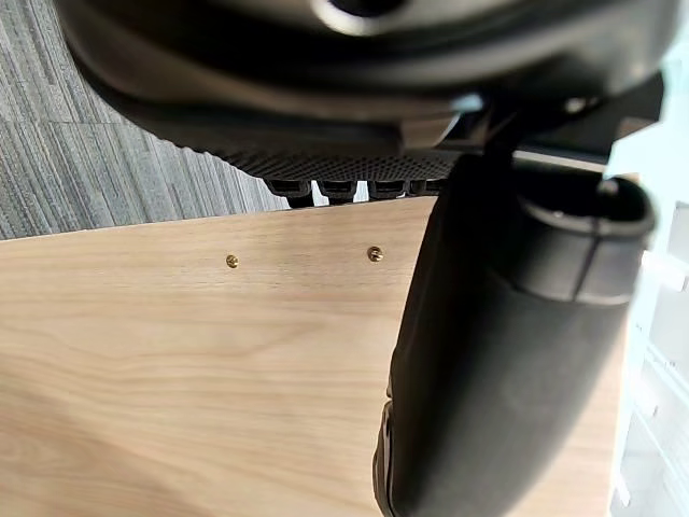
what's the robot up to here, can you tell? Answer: not clear, no obvious task in view
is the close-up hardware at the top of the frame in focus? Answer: no, it's blurry
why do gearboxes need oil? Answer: Oil cuts friction and wear between the gear teeth and helps carry heat away.
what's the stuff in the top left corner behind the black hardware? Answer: It's a grey streaked floor, looks like carpet.
The spot at x=162, y=354 further away than the spot at pixel x=37, y=103? Return a boolean. Answer: False
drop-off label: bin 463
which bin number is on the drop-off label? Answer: bin 463
